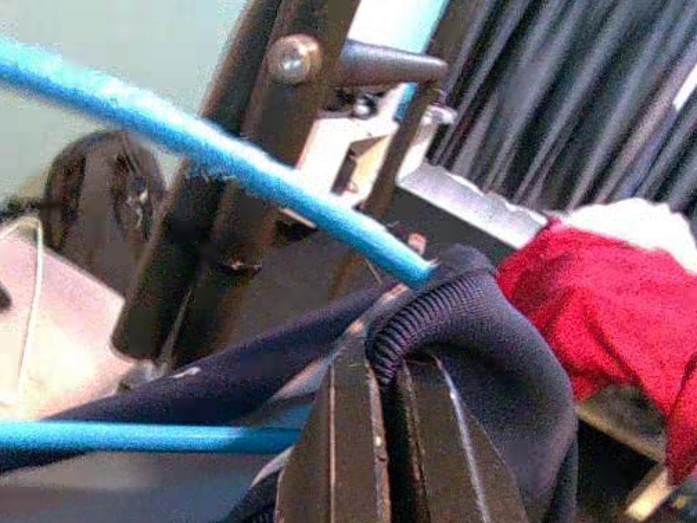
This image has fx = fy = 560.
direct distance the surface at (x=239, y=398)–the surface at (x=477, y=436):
2.1 inches
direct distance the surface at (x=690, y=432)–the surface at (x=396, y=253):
51.2 inches
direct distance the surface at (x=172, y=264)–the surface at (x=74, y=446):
3.4 inches
